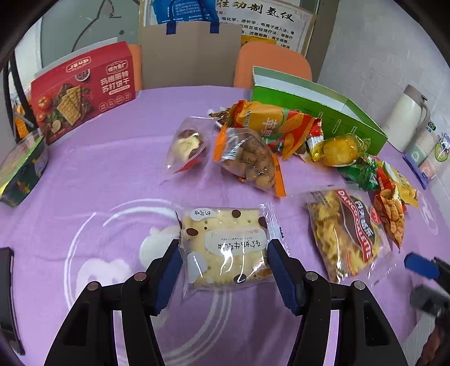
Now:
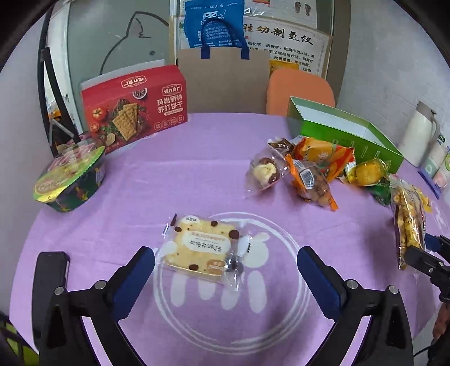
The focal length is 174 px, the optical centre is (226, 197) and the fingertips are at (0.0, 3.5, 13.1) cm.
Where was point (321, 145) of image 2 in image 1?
[268, 110]
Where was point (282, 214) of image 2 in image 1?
[205, 199]
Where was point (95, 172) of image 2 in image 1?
[33, 164]
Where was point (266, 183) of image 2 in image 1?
[185, 161]
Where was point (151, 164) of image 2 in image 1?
[88, 148]
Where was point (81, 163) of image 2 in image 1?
[23, 156]
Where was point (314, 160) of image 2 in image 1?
[257, 129]
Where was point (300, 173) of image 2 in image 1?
[227, 142]
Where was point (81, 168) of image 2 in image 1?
[20, 162]
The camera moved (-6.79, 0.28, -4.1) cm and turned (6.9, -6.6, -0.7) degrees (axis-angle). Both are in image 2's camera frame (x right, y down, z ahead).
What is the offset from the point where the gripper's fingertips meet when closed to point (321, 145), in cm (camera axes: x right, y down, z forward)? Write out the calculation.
Same point in image 1: (268, 110)
Lens distortion: too large to triangulate
Depth by eye ~ 20.3 cm
Right of the camera ~ 13.0 cm
Down from the camera ~ -7.1 cm
From the fingertips = (right, down, depth) - fingertips = (13.0, -7.1, 20.3) - (0.0, 3.5, 13.1) = (13.0, -10.6, 7.2) cm
Between the fingers? no
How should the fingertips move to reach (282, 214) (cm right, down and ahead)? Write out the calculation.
Same point in image 1: (205, 199)
Lens distortion: small
With the camera's turn undone = (205, 199) rotated by (-6.9, 6.6, 0.7) degrees = (225, 220)
Shift in x = 225 - 282 = -57 px
Pixels from centre = 225 - 226 = -1 px
Depth = (focal length * move right - pixels from centre * move ahead) / shift = (174 * (-6.79) - (-1) * (-4.1)) / (-57) = (-1181.46 - 4.1) / (-57) = -1185.56 / (-57) = 20.8 cm
Right of the camera ~ 7.0 cm
Down from the camera ~ 2.0 cm
From the fingertips = (right, down, depth) - fingertips = (7.0, 2.0, 20.8) - (0.0, 3.5, 13.1) = (7.0, -1.5, 7.7) cm
Between the fingers? no
